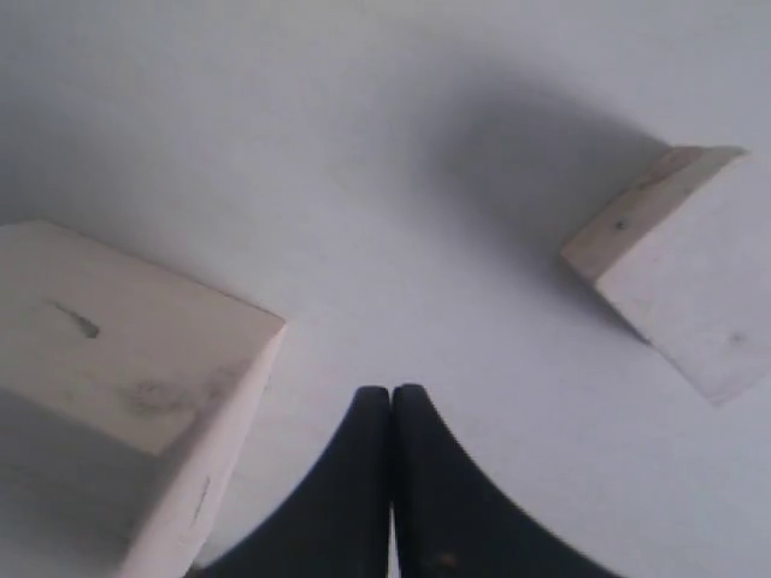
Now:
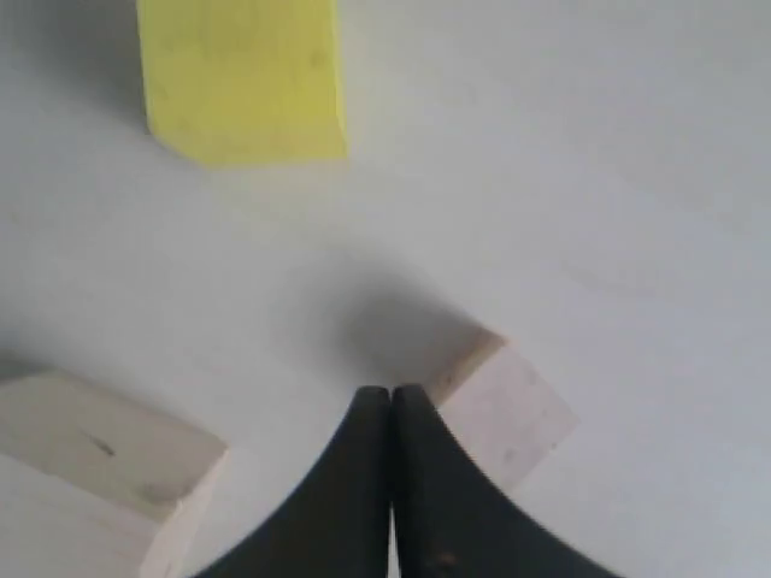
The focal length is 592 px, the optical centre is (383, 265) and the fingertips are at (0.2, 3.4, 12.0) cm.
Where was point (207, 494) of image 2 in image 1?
[260, 382]
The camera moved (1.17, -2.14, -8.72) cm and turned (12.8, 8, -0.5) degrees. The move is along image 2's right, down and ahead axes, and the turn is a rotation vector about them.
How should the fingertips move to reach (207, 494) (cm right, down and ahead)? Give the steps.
In image 1: (260, 382)
Lens distortion: small
With the camera's turn undone = (260, 382) rotated by (-12.8, -8, 0.5) degrees = (155, 535)
Parallax in x = 155 - 207 = -52 px
Pixels from centre = 155 - 383 = -228 px
Depth = (focal length * move right - pixels from centre * move ahead) / parallax = (592 * 1.17 - (-228) * (-8.72)) / (-52) = (692.64 - 1988.16) / (-52) = -1295.52 / (-52) = 24.9 cm
Right of the camera = (x - centre x) * depth / focal length = (207 - 383) * 24.9 / 592 = -7.4 cm
Down from the camera = (y - centre y) * depth / focal length = (494 - 265) * 24.9 / 592 = 9.6 cm
Offset = (right, down, depth) - fingertips = (-7.4, 9.6, 24.9) - (0.2, 3.4, 12.0) = (-7.6, 6.2, 12.9) cm
Between the fingers? no
